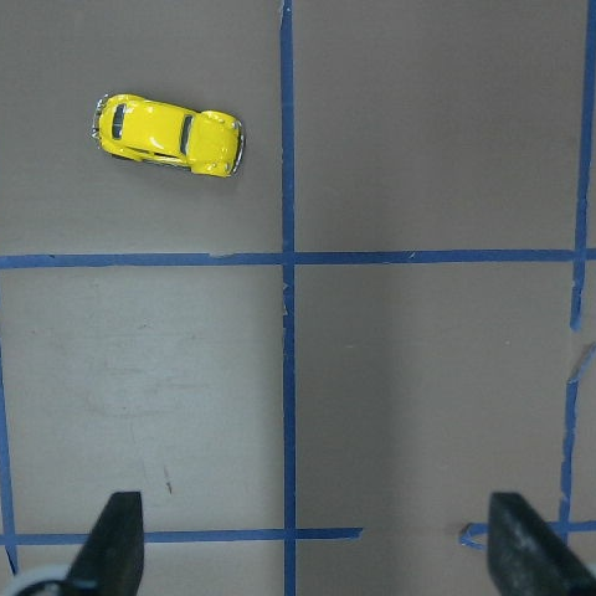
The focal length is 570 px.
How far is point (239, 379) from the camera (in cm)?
48.3
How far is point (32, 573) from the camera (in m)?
0.501
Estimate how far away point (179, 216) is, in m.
0.465
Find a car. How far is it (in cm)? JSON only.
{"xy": [137, 129], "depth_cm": 43.5}
